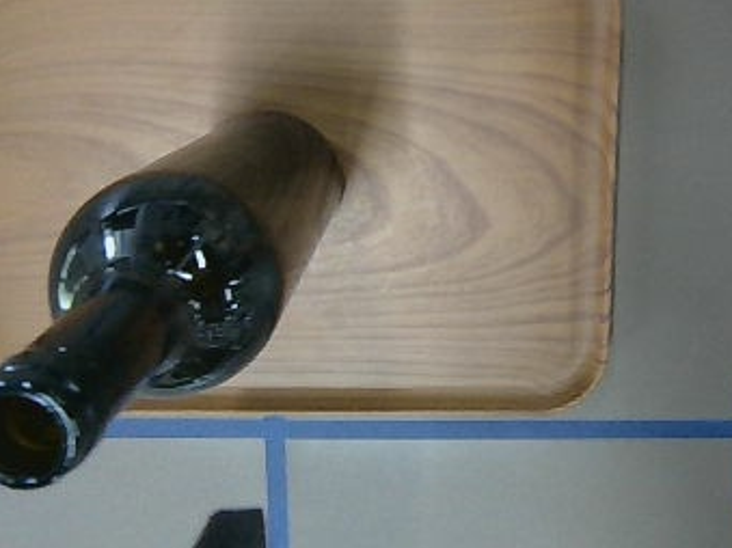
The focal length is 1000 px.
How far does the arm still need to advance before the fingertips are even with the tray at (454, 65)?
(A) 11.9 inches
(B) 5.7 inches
A
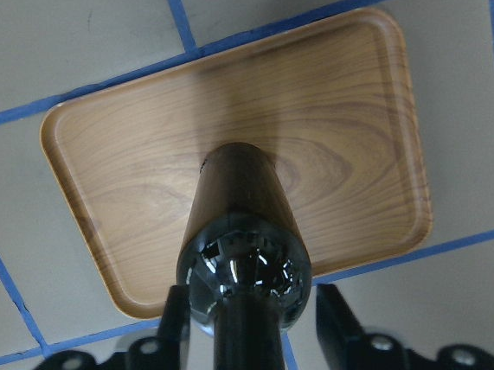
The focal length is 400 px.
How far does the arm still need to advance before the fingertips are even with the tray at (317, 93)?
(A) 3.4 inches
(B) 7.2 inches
B
